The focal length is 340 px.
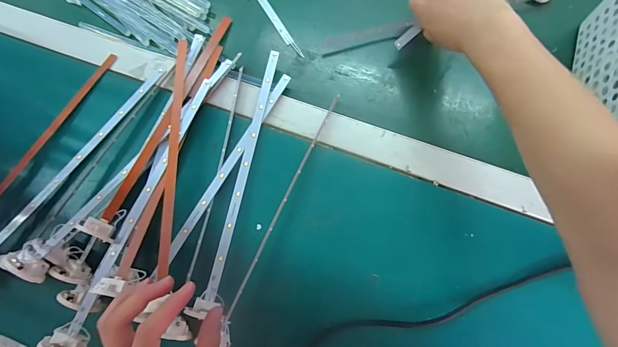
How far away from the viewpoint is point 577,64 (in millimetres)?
385

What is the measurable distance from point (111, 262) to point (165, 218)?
0.06 metres

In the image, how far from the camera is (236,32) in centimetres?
42.1

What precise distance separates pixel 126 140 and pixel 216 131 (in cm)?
10.4

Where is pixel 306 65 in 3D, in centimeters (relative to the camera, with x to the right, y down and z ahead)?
(-0.3, -13.0, 40.9)

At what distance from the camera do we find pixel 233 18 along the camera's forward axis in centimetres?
42.6

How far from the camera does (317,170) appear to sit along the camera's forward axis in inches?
14.47

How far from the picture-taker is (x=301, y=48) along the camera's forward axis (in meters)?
0.41

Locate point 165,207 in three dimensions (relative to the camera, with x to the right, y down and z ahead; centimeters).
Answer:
(-14.2, 3.3, 33.7)

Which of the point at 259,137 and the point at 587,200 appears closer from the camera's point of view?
the point at 587,200

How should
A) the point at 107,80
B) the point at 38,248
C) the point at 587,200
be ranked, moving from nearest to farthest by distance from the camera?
the point at 587,200 < the point at 38,248 < the point at 107,80

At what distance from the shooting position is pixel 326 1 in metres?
0.43

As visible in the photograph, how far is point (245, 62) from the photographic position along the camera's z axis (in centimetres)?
40.3

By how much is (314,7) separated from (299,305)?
354 millimetres

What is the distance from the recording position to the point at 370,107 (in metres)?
0.40

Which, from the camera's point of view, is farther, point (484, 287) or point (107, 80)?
point (107, 80)

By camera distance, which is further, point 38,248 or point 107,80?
point 107,80

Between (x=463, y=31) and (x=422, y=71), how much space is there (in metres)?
0.09

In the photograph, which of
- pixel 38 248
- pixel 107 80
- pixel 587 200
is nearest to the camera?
pixel 587 200

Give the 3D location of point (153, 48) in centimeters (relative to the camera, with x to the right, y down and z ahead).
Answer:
(-19.1, -15.3, 41.7)

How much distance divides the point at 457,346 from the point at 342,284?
12.6 cm

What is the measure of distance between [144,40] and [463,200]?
1.367 feet

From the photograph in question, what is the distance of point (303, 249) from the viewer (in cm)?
35.5
